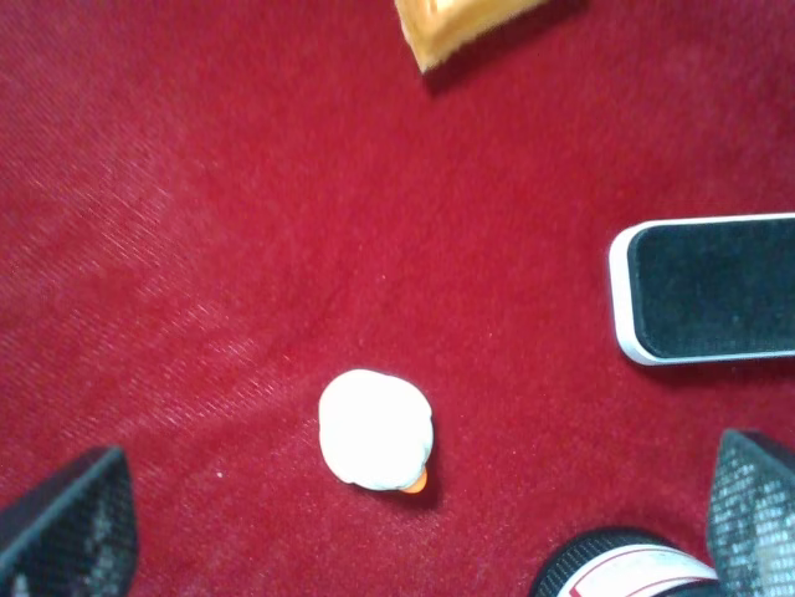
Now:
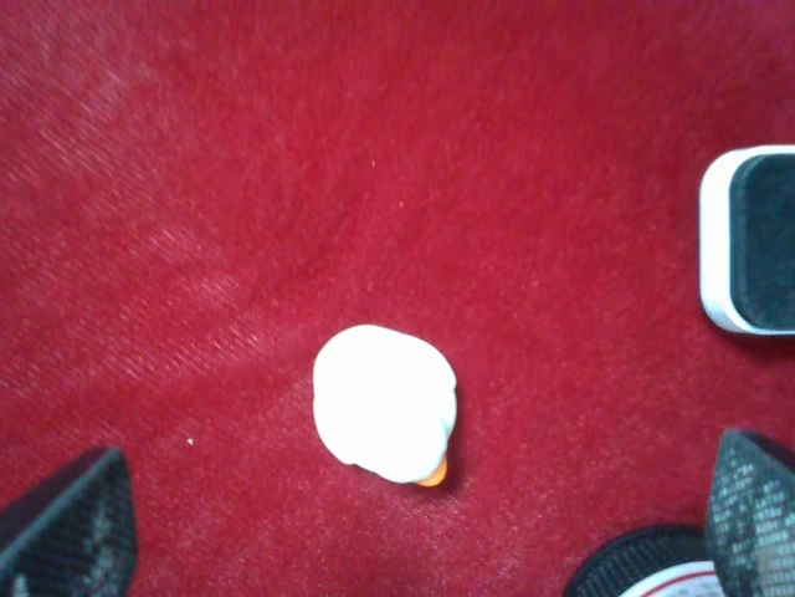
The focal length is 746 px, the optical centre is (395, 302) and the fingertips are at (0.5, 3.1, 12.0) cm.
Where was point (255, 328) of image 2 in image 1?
[271, 380]
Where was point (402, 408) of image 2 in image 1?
[390, 428]
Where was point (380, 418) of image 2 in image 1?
[373, 438]
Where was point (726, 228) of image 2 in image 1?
[626, 282]
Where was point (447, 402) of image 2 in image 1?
[425, 428]
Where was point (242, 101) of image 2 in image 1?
[260, 205]
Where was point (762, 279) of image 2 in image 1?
[656, 318]
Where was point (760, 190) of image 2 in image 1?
[649, 252]
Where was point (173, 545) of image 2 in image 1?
[205, 565]
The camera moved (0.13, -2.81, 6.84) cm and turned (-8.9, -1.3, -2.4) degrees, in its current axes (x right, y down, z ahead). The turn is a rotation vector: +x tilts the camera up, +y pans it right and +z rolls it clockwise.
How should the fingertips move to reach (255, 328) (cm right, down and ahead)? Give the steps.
Match in image 1: (271, 380)
Lens distortion: small
Corrected for the turn = (271, 380) rotated by (8.9, 1.3, 2.4) degrees = (288, 259)
Disparity in y = 259 - 328 = -69 px
Pixels from centre = 259 - 302 = -43 px
Depth = (focal length * move down - pixels from centre * move ahead) / disparity = (746 * (-2.81) - (-43) * 6.84) / (-69) = (-2096.26 - (-294.12)) / (-69) = -1802.14 / (-69) = 26.1 cm
Right of the camera = (x - centre x) * depth / focal length = (255 - 395) * 26.1 / 746 = -4.9 cm
Down from the camera = (y - centre y) * depth / focal length = (328 - 302) * 26.1 / 746 = 0.9 cm
Offset = (right, down, depth) - fingertips = (-4.9, 0.9, 26.1) - (0.5, 3.1, 12.0) = (-5.4, -2.2, 14.1) cm
Between the fingers? no
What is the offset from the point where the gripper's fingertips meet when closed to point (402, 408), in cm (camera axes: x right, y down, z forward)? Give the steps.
Match in image 1: (390, 428)
Lens distortion: small
Corrected for the turn = (390, 428) rotated by (8.9, 1.3, 2.4) degrees = (404, 311)
Disparity in y = 311 - 408 = -97 px
Pixels from centre = 311 - 302 = 9 px
Depth = (focal length * move down - pixels from centre * move ahead) / disparity = (746 * (-2.81) - 9 * 6.84) / (-97) = (-2096.26 - 61.56) / (-97) = -2157.82 / (-97) = 22.2 cm
Right of the camera = (x - centre x) * depth / focal length = (402 - 395) * 22.2 / 746 = 0.2 cm
Down from the camera = (y - centre y) * depth / focal length = (408 - 302) * 22.2 / 746 = 3.2 cm
Offset = (right, down, depth) - fingertips = (0.2, 3.2, 22.2) - (0.5, 3.1, 12.0) = (-0.3, 0.1, 10.2) cm
Between the fingers? no
